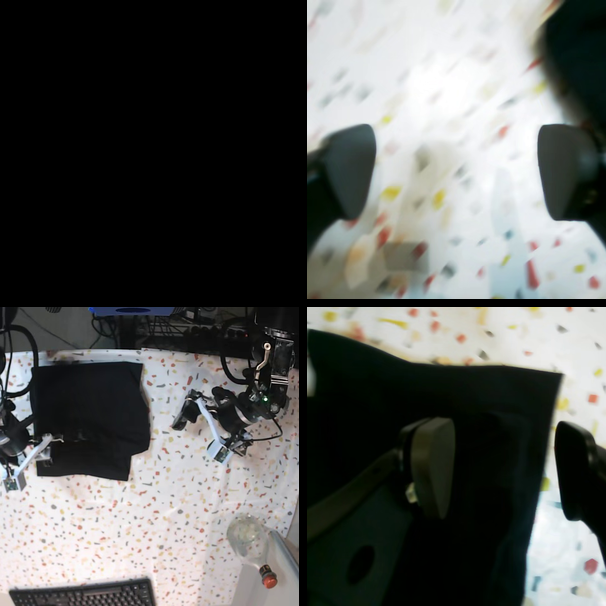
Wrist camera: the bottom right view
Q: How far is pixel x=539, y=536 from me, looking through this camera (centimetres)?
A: The camera is 19.1 centimetres from pixel x=539, y=536.
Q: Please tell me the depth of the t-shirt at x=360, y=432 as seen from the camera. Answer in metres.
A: The t-shirt at x=360, y=432 sits about 0.204 metres away.
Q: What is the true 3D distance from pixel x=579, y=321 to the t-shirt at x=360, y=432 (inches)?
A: About 8.2 inches, straight-line.
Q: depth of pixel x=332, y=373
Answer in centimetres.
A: Its depth is about 23.6 centimetres.
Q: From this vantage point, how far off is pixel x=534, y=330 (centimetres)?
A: Maybe 19.0 centimetres.
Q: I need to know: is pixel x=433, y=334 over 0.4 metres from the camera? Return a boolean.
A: False
